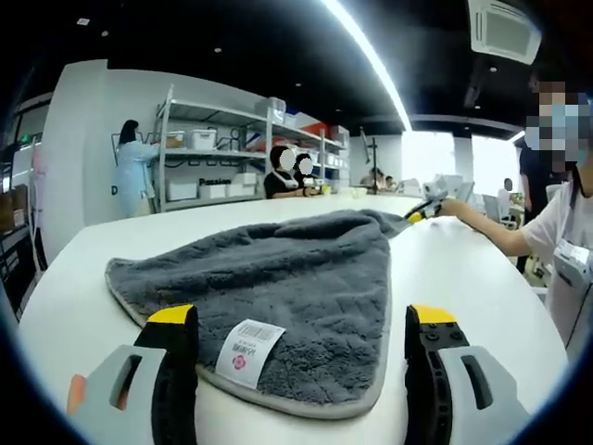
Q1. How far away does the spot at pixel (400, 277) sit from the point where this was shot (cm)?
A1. 21.9

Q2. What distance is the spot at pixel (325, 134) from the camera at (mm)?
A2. 4930

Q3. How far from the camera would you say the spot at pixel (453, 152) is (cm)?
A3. 412.4

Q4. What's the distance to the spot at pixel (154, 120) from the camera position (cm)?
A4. 173.2

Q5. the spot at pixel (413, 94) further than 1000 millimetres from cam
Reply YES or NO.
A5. YES.

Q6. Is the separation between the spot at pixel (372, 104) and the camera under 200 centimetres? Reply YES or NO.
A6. NO.

